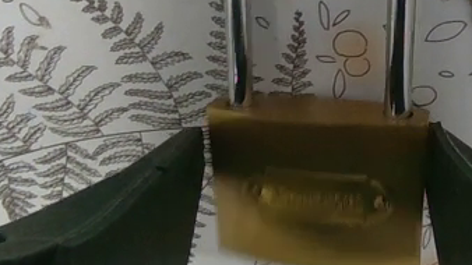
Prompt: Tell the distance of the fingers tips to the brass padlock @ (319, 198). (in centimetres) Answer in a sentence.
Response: I estimate 1.6 centimetres.

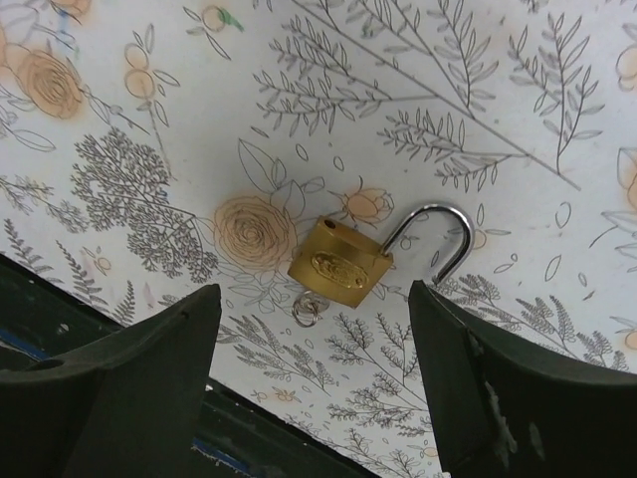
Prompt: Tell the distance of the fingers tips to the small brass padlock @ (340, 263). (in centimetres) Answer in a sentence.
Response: I estimate 2.3 centimetres.

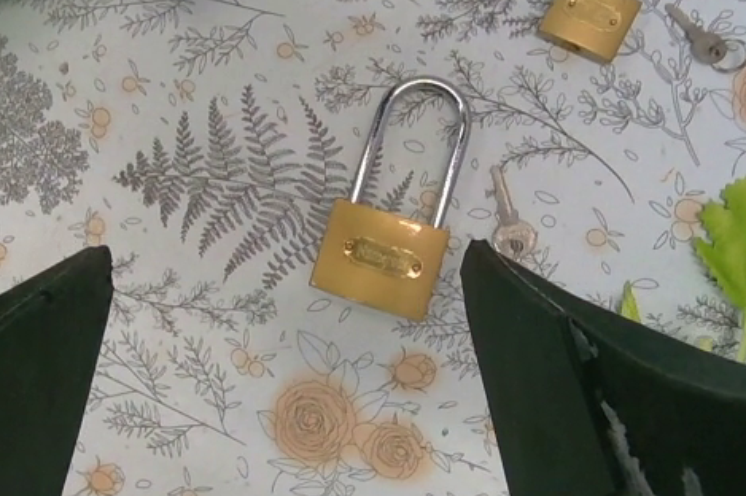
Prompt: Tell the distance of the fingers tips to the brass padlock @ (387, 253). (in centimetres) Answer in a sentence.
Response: I estimate 15.0 centimetres.

